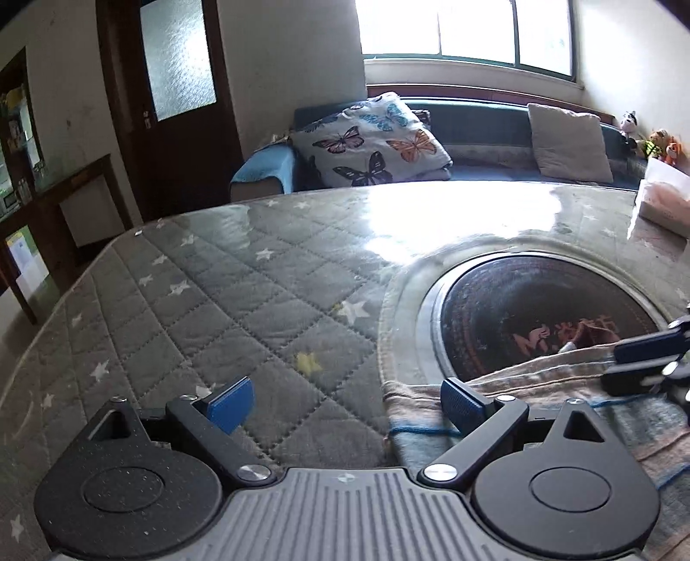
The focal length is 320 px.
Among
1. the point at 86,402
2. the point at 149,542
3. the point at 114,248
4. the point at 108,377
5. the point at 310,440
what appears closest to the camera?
the point at 149,542

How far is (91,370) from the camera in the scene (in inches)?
8.57

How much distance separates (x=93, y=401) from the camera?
19.2 centimetres

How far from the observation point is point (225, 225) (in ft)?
1.36

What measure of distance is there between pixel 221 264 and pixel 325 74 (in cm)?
168.4

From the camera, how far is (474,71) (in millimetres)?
1861

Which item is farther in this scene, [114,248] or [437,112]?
[437,112]

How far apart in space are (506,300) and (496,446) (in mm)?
209

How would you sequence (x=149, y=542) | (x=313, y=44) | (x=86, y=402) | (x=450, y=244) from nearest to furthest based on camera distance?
1. (x=149, y=542)
2. (x=86, y=402)
3. (x=450, y=244)
4. (x=313, y=44)

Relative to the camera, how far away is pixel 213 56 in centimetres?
133.3

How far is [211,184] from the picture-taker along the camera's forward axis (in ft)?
6.27

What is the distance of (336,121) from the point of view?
52.59 inches

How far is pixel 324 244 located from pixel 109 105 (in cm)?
225.5

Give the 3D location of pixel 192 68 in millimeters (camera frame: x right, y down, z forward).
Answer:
(-1070, -1625, 1558)

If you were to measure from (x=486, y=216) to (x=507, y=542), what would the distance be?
15.36 inches

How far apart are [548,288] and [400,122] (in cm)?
137.1

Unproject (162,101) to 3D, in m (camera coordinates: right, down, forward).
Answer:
(-1.339, -1.461, 1.665)

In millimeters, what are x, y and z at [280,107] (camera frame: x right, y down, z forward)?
(-388, -1124, 1550)

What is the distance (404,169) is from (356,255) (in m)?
1.15

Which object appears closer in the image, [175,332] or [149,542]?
[149,542]

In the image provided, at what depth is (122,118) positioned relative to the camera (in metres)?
1.47

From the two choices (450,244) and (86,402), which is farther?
(450,244)

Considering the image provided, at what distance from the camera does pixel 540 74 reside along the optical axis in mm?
1817
